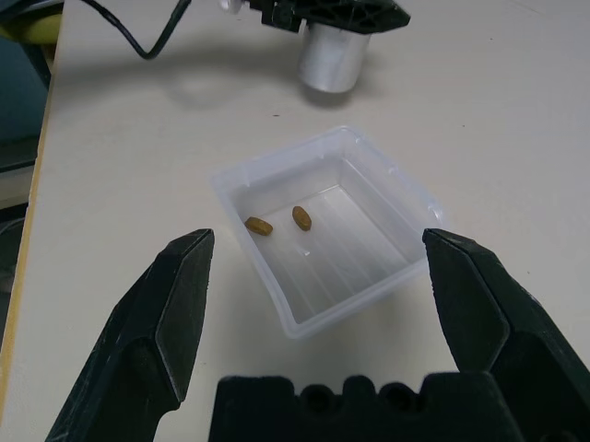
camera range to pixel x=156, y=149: 28.6cm
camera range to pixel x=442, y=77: 35.2cm
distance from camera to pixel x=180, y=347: 8.8cm
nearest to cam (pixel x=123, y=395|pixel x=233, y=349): pixel x=123, y=395
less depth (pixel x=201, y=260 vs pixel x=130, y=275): pixel x=201, y=260
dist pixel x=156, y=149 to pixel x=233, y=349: 17.5cm
